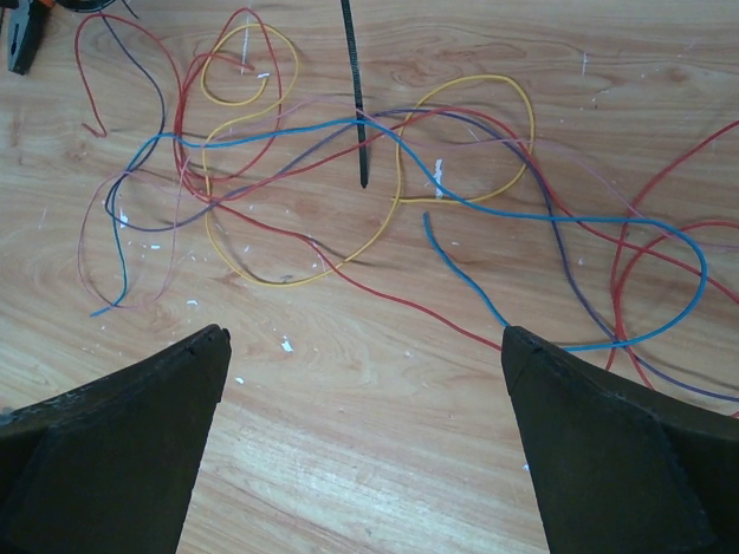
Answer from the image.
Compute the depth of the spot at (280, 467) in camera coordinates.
Around 0.297 metres
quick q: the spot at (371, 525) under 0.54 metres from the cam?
Yep
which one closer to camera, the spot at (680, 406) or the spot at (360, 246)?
The spot at (680, 406)
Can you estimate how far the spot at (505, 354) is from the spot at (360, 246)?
Around 0.158 metres
